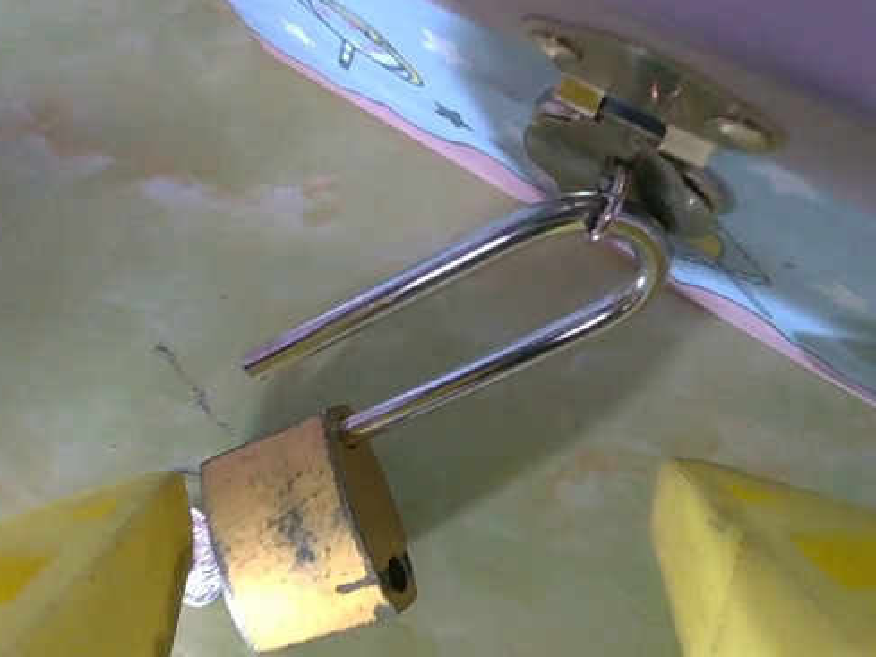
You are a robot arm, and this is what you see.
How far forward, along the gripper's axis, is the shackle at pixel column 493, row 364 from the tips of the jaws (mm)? Close to 16 millimeters.
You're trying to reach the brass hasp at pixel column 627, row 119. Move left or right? The answer is right.
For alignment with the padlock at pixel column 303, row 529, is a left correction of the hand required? Yes
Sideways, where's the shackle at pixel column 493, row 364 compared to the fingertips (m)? Should be 0.01 meters right.
